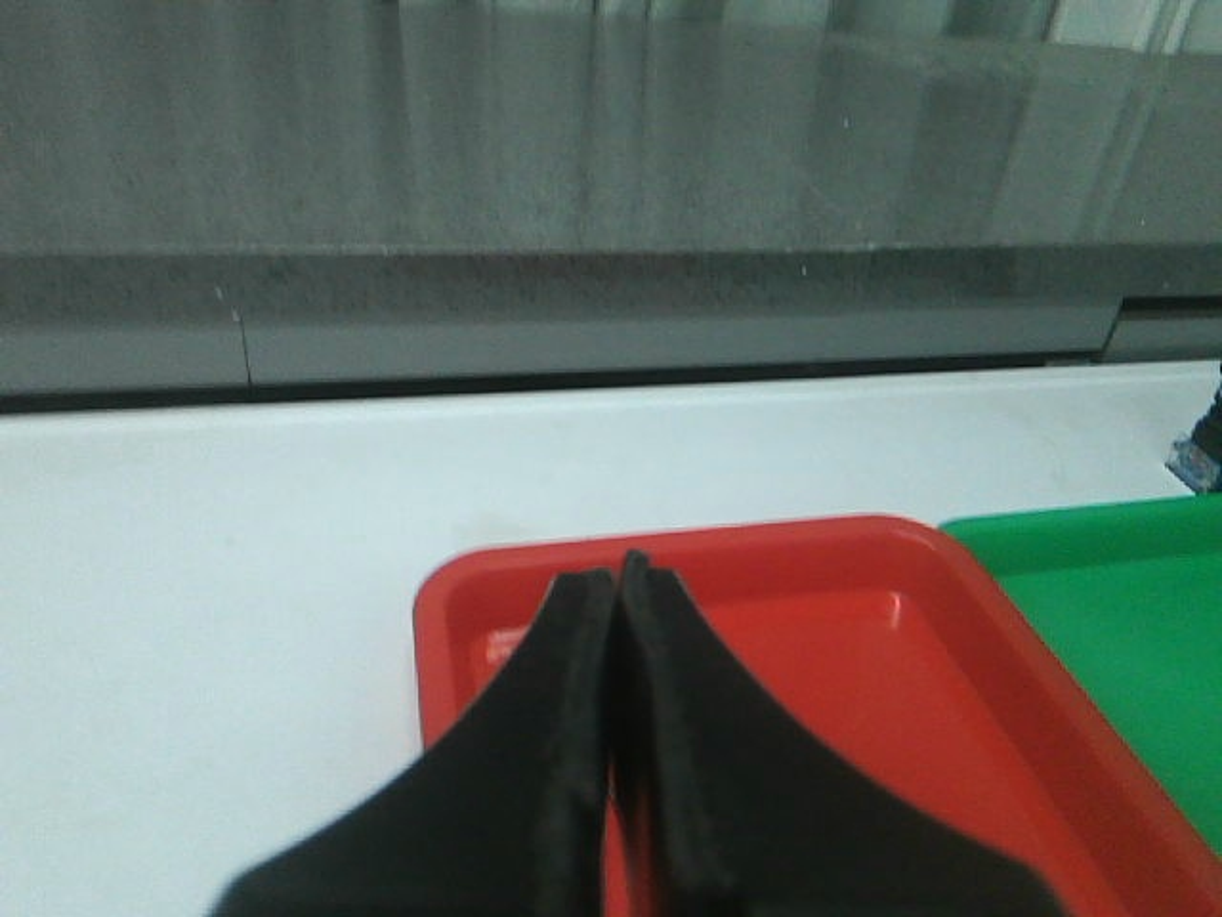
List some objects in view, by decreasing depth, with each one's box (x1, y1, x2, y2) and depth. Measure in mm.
green plastic tray: [943, 495, 1222, 856], 477 mm
red plastic tray: [416, 518, 1222, 917], 440 mm

